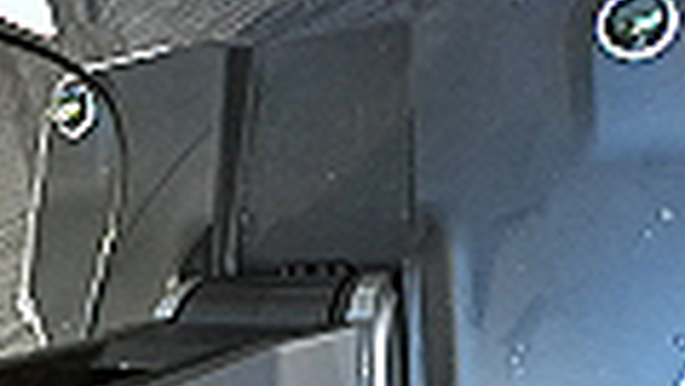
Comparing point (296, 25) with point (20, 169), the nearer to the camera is point (296, 25).
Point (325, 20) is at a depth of 76.4 cm.
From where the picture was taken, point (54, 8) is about 94.2 cm away.
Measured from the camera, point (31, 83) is 93.6 cm away.
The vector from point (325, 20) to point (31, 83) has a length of 56.2 cm.
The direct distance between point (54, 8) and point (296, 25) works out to 48.2 cm.
